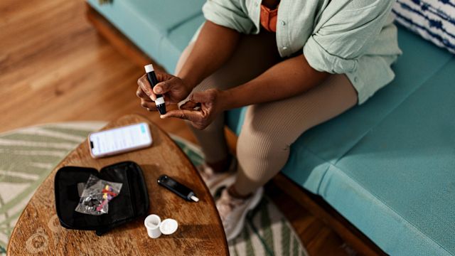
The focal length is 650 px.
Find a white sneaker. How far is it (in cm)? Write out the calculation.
Pixel: (235, 211)
Endpoints: (225, 232), (261, 187)
Size in pixels = √((261 - 225)² + (232 - 187)²) = 58 px
Actual size ≈ 15.4 cm
Distance from the camera = focal length · actual size / size in pixels = 650 · 15.4 / 58 = 172.6 cm
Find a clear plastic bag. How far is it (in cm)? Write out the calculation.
Pixel: (97, 195)
Endpoints: (79, 212), (115, 182)
Size in pixels = √((115 - 79)² + (212 - 182)²) = 47 px
Actual size ≈ 10.2 cm
Distance from the camera = focal length · actual size / size in pixels = 650 · 10.2 / 47 = 141.1 cm
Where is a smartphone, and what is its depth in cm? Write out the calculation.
Pixel: (119, 140)
Endpoints: (89, 146), (150, 134)
Size in pixels = √((150 - 89)² + (146 - 134)²) = 62 px
Actual size ≈ 14.4 cm
Distance from the camera = focal length · actual size / size in pixels = 650 · 14.4 / 62 = 151.0 cm
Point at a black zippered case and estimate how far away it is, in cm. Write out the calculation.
Pixel: (116, 206)
Endpoints: (55, 201), (146, 192)
Size in pixels = √((146 - 55)² + (201 - 192)²) = 91 px
Actual size ≈ 19.7 cm
Distance from the camera = focal length · actual size / size in pixels = 650 · 19.7 / 91 = 140.7 cm
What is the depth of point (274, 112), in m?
1.508
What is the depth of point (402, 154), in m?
1.511
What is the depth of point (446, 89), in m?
1.634
